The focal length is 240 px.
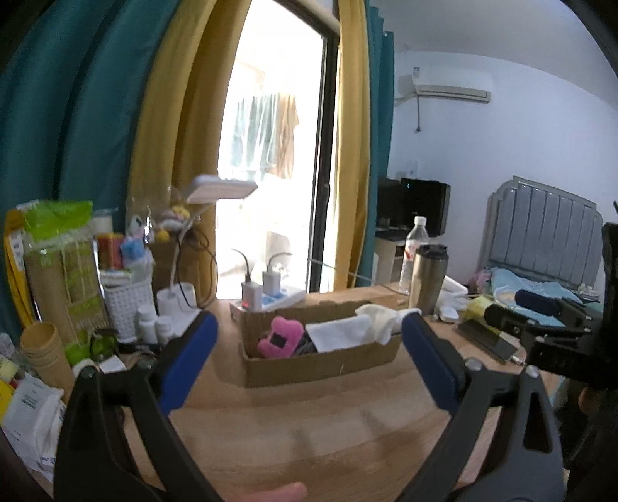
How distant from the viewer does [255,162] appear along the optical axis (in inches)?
66.27

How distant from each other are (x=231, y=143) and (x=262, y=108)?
0.369m

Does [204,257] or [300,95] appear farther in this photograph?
[300,95]

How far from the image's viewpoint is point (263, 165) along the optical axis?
1.679 metres

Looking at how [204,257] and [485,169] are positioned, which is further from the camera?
[485,169]

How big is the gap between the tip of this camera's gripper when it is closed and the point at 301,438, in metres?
0.219

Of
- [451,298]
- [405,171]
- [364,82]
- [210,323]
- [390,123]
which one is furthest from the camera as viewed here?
[405,171]

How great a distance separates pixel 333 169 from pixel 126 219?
1142 mm

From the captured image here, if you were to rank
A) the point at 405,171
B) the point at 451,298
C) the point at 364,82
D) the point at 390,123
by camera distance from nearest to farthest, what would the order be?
the point at 451,298 < the point at 364,82 < the point at 390,123 < the point at 405,171

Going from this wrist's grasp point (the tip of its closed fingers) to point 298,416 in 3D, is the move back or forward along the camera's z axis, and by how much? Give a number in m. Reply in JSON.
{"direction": "forward", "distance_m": 0.129}

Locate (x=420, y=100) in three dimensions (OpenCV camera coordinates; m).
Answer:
(1.148, -1.511, 1.855)

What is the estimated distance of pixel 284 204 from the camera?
190.1 centimetres

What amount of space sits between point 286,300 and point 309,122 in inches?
63.69

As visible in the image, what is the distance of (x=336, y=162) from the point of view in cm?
115.1

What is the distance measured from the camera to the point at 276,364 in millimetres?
290

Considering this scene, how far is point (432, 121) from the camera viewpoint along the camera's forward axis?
1.845 meters

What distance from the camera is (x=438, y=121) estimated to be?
1808 mm

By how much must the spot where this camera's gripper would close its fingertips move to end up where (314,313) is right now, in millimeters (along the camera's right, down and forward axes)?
(15, 85, 300)

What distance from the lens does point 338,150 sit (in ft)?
3.537

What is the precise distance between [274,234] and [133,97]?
1687mm

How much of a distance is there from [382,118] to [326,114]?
59.6 centimetres

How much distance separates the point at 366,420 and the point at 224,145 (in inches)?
74.82

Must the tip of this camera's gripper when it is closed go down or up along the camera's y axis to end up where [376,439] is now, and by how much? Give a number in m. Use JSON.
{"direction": "down", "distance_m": 0.205}

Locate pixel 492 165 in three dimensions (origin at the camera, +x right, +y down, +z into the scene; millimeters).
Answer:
(1706, -774, 1582)

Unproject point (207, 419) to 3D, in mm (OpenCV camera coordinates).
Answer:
(-130, 222, 230)

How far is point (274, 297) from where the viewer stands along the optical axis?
547 millimetres

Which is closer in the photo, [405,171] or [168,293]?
[168,293]
